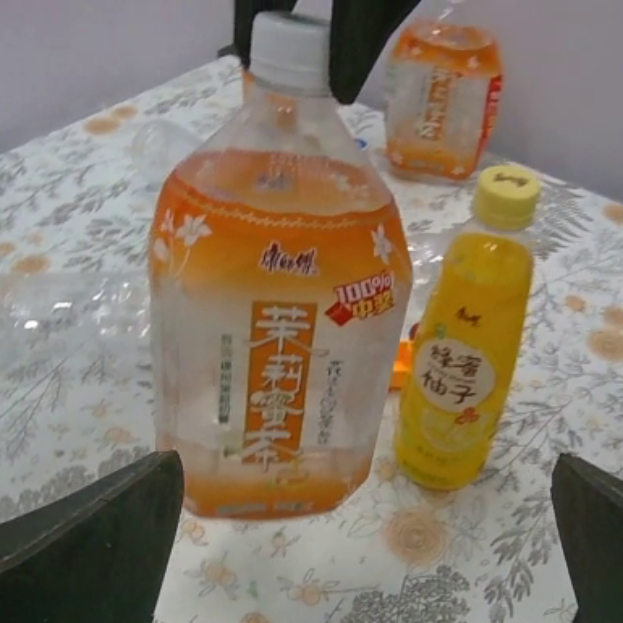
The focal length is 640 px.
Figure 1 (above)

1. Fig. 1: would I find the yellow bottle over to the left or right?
right
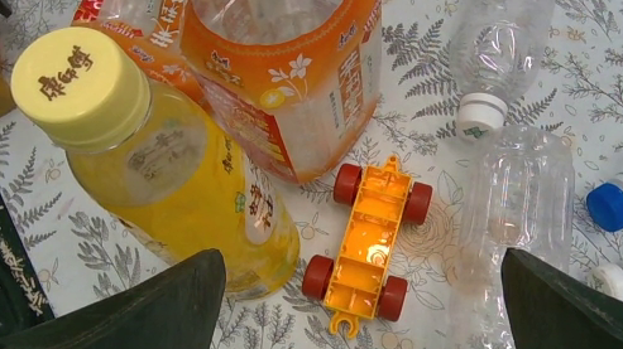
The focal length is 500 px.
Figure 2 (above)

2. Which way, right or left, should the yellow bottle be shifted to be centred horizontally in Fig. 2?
right
